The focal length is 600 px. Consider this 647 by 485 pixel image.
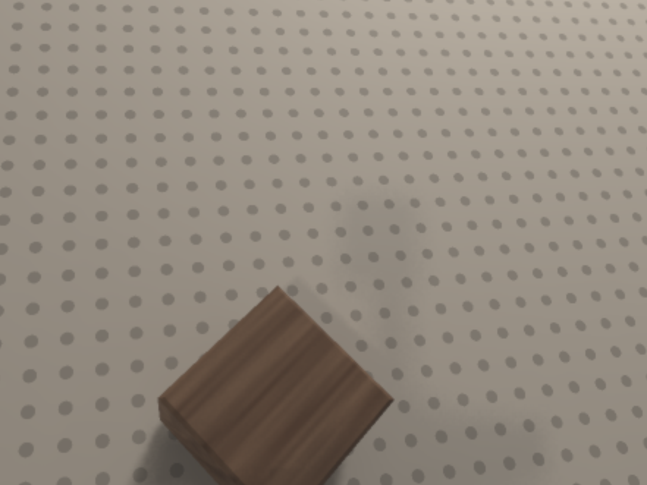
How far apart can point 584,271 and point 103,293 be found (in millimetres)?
208

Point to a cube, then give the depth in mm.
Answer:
(273,405), 175 mm

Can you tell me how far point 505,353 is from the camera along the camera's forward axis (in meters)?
0.255

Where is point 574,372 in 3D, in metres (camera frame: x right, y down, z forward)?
(0.103, 0.053, 0.258)

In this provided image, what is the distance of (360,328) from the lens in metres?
0.244

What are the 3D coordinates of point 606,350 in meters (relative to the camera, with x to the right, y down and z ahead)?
(0.119, 0.046, 0.266)

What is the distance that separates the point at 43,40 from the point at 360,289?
0.597 feet

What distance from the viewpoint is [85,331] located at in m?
0.219

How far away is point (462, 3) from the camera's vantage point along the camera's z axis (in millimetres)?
334

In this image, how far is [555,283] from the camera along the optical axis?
27.4cm

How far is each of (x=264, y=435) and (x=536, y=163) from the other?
0.650ft

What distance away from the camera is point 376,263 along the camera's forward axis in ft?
0.845

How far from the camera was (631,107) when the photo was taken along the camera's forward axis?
32.9 centimetres

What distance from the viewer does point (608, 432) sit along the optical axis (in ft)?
0.824
